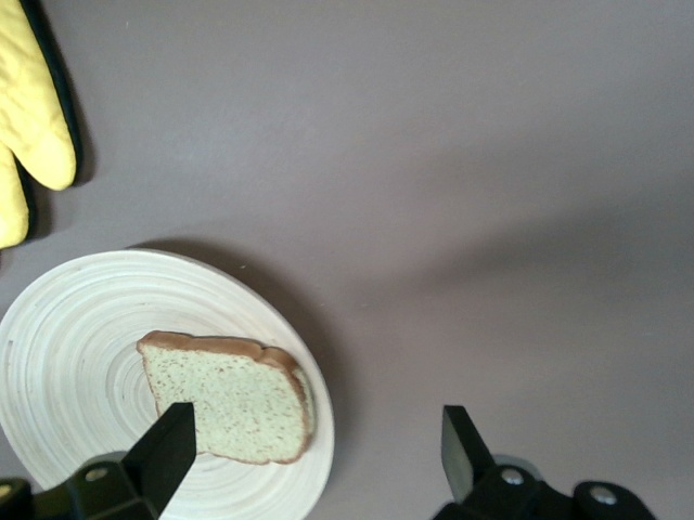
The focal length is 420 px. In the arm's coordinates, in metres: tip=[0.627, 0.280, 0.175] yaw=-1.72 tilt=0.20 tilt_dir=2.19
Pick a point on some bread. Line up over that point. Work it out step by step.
Bread: pixel (246, 387)
Going straight down, the gripper lands at: (366, 280)
Offset right in the picture ≈ -0.090 m
Offset up in the picture ≈ -0.076 m
Picture right, in the arm's axes = (cos(yaw), sin(yaw)) = (cos(-1.72), sin(-1.72)) = (-0.149, -0.989)
Picture up, in the arm's axes = (-sin(yaw), cos(yaw)) = (0.989, -0.149)
Move = offset right × picture right + offset up × picture up = -0.090 × (-0.149, -0.989) + (-0.076) × (0.989, -0.149) = (-0.062, 0.100) m
Goal = tip + move = (0.627, 0.280) + (-0.062, 0.100) = (0.565, 0.380) m
Length of the move = √((-0.062)² + 0.100²) = 0.118 m
Lined up to begin with (within 0.02 m)? 0.118 ≥ 0.02, so no
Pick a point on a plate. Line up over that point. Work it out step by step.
Plate: pixel (78, 401)
Going straight down, the gripper lands at: (366, 280)
Offset right in the picture ≈ -0.265 m
Offset up in the picture ≈ -0.119 m
Picture right, in the arm's axes = (cos(yaw), sin(yaw)) = (cos(-1.72), sin(-1.72)) = (-0.149, -0.989)
Picture up, in the arm's axes = (-sin(yaw), cos(yaw)) = (0.989, -0.149)
Move = offset right × picture right + offset up × picture up = -0.265 × (-0.149, -0.989) + (-0.119) × (0.989, -0.149) = (-0.078, 0.280) m
Goal = tip + move = (0.627, 0.280) + (-0.078, 0.280) = (0.549, 0.560) m
Length of the move = √((-0.078)² + 0.280²) = 0.291 m
Lined up to begin with (within 0.02 m)? 0.291 ≥ 0.02, so no
